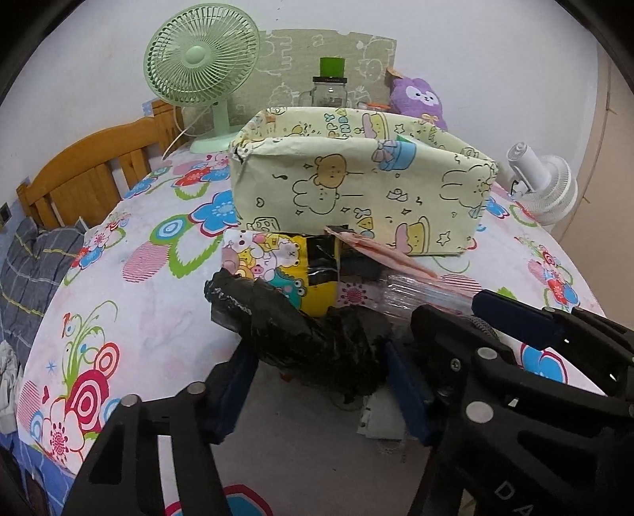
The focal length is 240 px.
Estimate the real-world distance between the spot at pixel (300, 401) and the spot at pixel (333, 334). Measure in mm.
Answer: In the real scene, the spot at pixel (300, 401) and the spot at pixel (333, 334) are separated by 50 mm, point to point.
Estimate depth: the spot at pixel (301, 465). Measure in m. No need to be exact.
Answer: In camera coordinates, the spot at pixel (301, 465) has a depth of 0.10 m.
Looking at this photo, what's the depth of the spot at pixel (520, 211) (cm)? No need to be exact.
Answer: Relative to the camera, the spot at pixel (520, 211) sits at a depth of 30 cm.
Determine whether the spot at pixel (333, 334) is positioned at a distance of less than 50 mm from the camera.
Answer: no
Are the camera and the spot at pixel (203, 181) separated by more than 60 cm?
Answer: no
